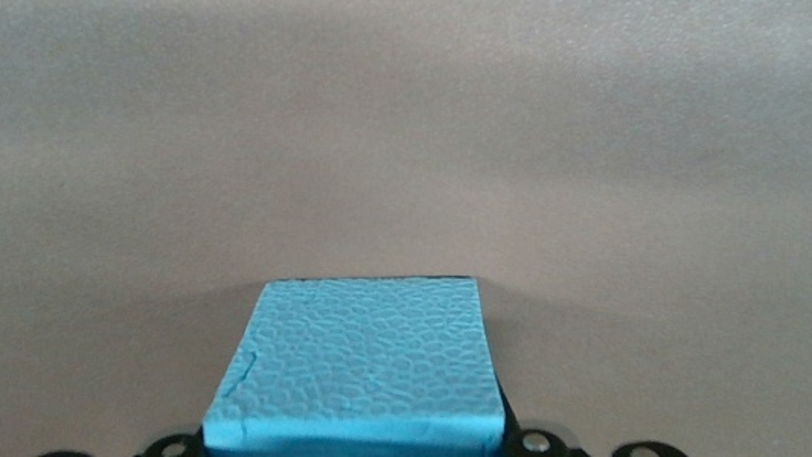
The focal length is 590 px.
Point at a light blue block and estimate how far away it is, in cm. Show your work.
Location: (354, 418)
Edges: (212, 404), (501, 404)
Apparent size = 501 - 212 = 289 px
Actual size ≈ 5.7 cm
Distance from the camera = focal length * actual size / apparent size = 590 * 5.7 / 289 = 11.6 cm
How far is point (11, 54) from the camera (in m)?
0.151
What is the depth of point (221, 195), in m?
0.161
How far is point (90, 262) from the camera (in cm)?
16.6
